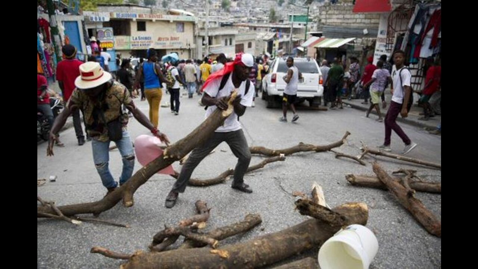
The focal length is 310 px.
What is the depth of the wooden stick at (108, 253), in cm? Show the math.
Edge pixels: (90, 249), (131, 258)
Real size ≈ 33.2 cm
Size in pixels = √((131 - 90)² + (258 - 249)²) = 42 px
Depth = focal length · real size / size in pixels = 310 · 33.2 / 42 = 245.0 cm
